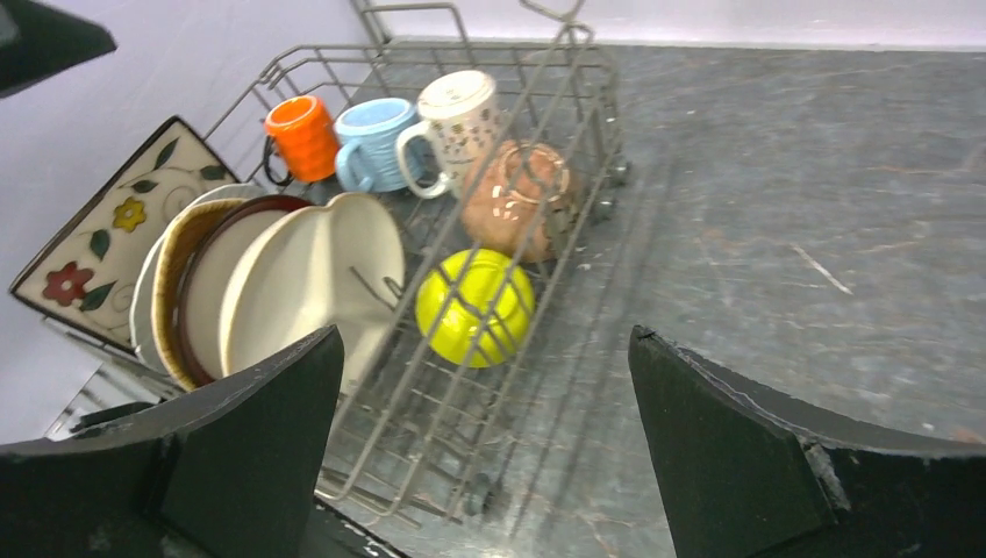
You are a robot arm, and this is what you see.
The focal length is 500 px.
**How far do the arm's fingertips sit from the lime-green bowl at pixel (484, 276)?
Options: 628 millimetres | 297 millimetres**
297 millimetres

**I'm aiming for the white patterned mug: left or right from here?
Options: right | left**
left

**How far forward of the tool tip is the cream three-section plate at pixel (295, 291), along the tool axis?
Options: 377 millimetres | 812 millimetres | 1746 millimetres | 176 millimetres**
176 millimetres

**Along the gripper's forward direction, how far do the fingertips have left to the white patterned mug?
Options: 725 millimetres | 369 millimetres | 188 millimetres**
369 millimetres

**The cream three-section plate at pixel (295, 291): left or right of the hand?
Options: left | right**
left

